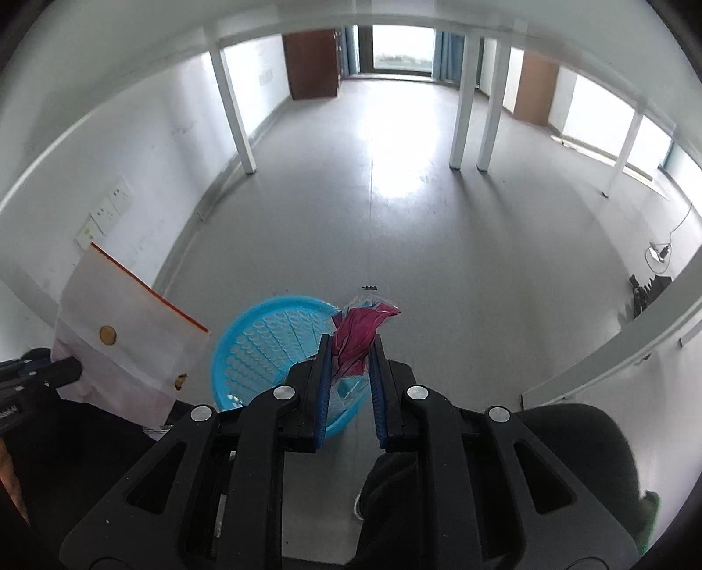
Input: Estimate, in the real 3D scene, the distance from the spot at pixel (334, 194) to the blue perforated plastic basket near (268, 347). Measure in centimeters.
Output: Somewhere around 72.7 cm.
Input: I'd like the distance from the camera to the spot at pixel (334, 194). Measure in centimeters.
Output: It's roughly 106.8 cm from the lens.
Input: i need the depth for the blue perforated plastic basket near (268, 347)
Measure in centimeters.
Output: The depth is 54.9 cm.
Input: Give me the depth of the spot at pixel (198, 334). Measure in centimeters.
Output: 19.5 cm, roughly.
